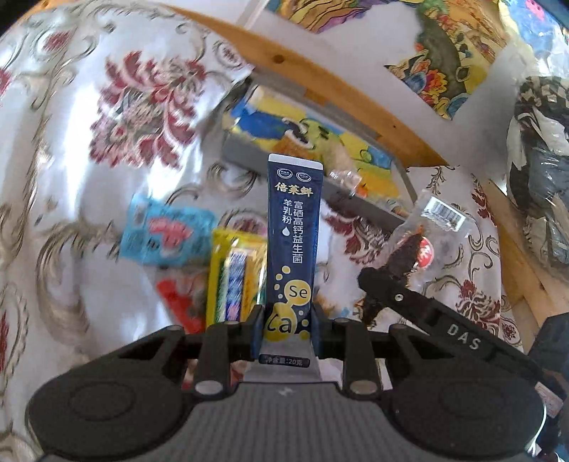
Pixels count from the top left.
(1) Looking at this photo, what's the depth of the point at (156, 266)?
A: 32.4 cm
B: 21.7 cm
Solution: B
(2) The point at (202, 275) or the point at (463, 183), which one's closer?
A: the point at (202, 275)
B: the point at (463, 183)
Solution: A
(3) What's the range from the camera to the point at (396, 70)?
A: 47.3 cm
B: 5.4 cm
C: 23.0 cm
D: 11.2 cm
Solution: A
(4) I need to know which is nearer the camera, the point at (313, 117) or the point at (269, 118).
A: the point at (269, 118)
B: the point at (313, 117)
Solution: A
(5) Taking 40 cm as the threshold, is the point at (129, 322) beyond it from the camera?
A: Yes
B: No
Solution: B
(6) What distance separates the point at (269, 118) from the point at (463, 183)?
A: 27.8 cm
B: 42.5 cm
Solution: B
